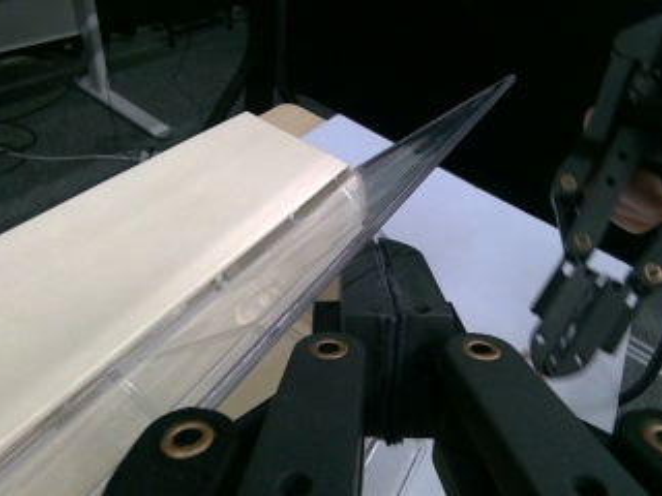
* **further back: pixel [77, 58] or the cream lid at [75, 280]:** pixel [77, 58]
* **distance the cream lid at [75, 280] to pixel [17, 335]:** 2.3 centimetres
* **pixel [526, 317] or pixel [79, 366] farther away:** pixel [526, 317]
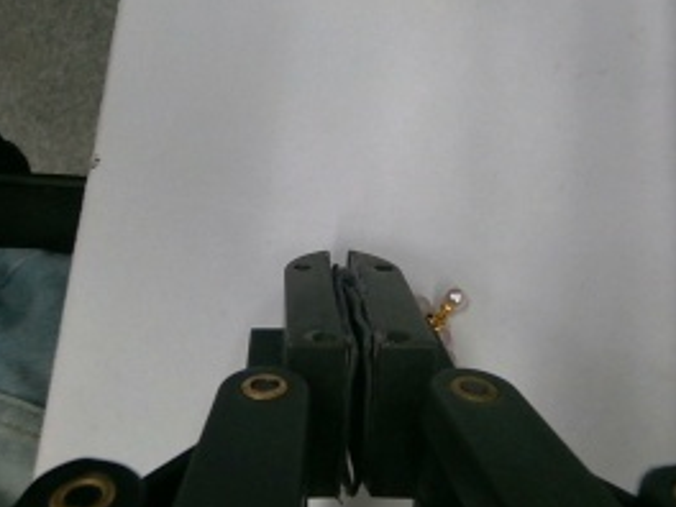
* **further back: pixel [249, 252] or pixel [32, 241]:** pixel [32, 241]
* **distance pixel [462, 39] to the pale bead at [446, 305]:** 5.8 centimetres
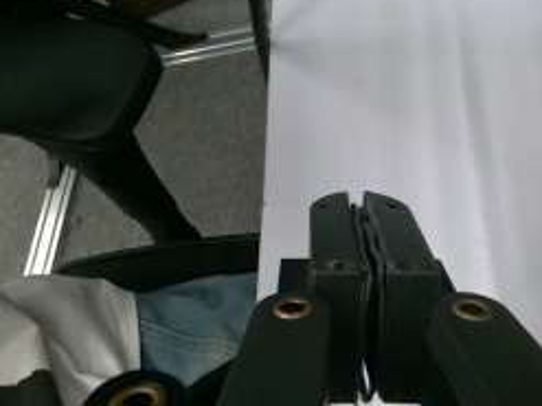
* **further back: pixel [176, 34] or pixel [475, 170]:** pixel [176, 34]
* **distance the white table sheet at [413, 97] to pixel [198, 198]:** 87.0 centimetres
